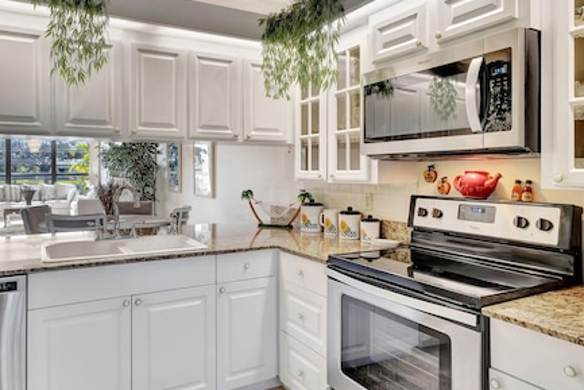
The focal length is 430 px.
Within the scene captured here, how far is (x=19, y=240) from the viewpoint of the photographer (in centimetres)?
245

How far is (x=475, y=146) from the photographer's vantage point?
1.85 meters

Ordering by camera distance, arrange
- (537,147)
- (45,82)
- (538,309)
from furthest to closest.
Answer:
(45,82), (537,147), (538,309)

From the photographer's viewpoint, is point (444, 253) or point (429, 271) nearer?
point (429, 271)

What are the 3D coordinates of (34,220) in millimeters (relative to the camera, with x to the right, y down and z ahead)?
(-2111, 211, 3273)

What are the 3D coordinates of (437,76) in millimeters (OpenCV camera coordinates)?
(655, -546, 2012)

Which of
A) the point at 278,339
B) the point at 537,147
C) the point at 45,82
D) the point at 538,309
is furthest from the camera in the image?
the point at 278,339

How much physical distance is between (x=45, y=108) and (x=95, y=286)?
3.38ft

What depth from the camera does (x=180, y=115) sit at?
267cm

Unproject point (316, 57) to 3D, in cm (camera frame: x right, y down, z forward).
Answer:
(13, -80, 248)

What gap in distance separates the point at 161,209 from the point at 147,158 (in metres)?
0.90

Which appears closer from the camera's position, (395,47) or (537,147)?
(537,147)

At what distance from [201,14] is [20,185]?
6965 millimetres

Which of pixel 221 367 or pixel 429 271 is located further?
pixel 221 367

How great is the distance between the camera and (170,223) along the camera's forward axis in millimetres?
3019

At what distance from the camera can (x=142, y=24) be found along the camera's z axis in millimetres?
2356

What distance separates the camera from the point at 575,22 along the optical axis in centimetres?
163

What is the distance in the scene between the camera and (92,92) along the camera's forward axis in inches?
92.0

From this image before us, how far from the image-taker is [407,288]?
5.66 ft

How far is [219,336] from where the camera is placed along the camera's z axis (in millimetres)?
2401

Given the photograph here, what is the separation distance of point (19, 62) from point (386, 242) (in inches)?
90.7

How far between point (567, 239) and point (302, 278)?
121 centimetres

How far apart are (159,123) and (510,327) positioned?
2.09 metres
